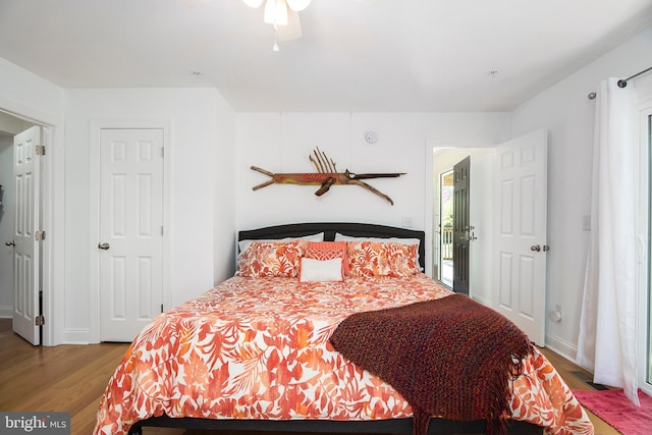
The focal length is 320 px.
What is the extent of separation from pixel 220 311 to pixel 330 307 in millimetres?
634

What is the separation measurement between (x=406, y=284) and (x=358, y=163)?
63.9 inches

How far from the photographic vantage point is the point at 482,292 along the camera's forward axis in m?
4.32

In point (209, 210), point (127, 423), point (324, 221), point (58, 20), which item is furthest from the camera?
point (324, 221)

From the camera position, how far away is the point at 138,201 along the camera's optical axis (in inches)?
122

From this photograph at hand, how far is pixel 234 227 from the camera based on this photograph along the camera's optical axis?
3.71 metres

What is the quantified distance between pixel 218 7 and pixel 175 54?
0.75m

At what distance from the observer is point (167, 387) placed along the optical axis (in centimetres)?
155

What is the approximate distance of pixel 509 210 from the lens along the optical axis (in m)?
3.37

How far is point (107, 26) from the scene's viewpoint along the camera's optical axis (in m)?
2.08

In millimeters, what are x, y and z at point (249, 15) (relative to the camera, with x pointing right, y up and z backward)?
(-468, 1228, -1960)

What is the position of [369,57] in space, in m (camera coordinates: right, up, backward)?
(0.33, 1.21, -2.44)

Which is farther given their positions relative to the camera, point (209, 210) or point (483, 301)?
point (483, 301)

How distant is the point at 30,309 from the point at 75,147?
5.30 ft

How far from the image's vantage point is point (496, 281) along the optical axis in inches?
141

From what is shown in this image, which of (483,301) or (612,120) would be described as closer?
(612,120)

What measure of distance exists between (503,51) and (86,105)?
12.2 feet

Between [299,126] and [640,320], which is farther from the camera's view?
[299,126]

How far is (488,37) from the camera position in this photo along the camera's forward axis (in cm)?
216

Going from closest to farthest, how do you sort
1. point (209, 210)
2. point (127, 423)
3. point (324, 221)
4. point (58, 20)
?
1. point (127, 423)
2. point (58, 20)
3. point (209, 210)
4. point (324, 221)

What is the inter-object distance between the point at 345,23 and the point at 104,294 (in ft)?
10.4

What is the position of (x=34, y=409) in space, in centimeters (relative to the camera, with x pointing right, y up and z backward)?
(-183, -120, -202)

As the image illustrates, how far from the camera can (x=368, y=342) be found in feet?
5.02
